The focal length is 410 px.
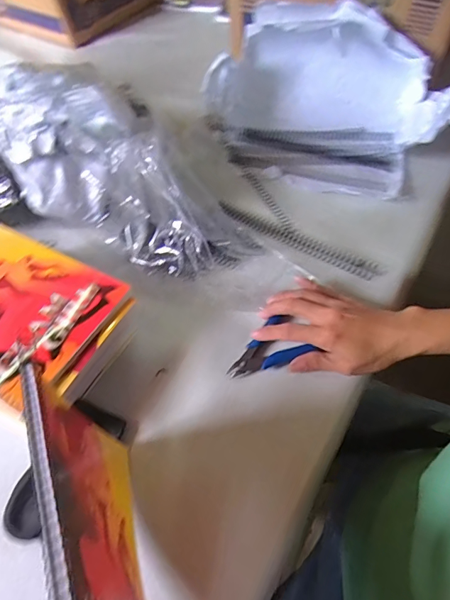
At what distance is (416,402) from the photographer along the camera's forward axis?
1.840 ft

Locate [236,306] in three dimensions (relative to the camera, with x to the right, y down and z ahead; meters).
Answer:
(0.013, 0.008, 0.458)

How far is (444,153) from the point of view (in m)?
0.541

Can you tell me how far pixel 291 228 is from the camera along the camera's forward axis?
511 mm

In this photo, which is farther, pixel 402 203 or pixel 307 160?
pixel 307 160

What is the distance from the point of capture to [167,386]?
16.46 inches

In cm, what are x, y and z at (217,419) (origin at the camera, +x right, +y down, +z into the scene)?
(-0.7, 11.4, 38.9)

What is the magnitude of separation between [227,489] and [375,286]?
265 mm

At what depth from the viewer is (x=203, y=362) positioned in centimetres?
42.7

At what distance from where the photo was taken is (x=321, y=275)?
46.9cm

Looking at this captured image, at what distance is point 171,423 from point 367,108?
1.708 ft

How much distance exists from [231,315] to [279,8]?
41.5cm

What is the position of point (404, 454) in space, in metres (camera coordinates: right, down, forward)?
(0.194, 0.168, 0.433)

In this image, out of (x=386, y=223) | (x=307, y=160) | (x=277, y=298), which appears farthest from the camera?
(x=307, y=160)

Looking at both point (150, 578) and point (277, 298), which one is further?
point (277, 298)

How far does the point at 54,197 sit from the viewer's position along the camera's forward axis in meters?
0.448

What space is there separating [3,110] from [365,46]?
458mm

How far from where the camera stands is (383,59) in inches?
21.66

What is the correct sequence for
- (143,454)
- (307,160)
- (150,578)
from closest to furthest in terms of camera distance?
1. (150,578)
2. (143,454)
3. (307,160)

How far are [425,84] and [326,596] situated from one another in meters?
0.625

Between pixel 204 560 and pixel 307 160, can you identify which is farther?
pixel 307 160

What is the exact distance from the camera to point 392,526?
1.216 ft

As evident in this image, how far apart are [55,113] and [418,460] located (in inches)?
20.28
